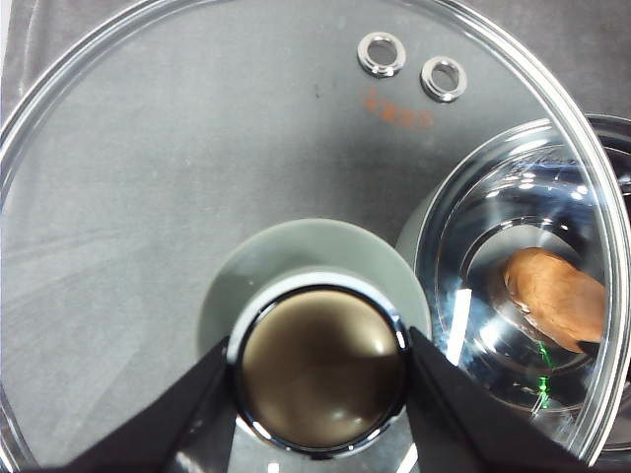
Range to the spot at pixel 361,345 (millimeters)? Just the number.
102
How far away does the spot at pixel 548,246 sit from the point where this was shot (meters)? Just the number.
0.407
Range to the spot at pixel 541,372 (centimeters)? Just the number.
38.6
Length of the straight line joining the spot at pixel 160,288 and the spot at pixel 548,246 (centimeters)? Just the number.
37.3
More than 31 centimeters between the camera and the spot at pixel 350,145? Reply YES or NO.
YES
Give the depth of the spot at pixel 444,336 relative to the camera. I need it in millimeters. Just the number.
309
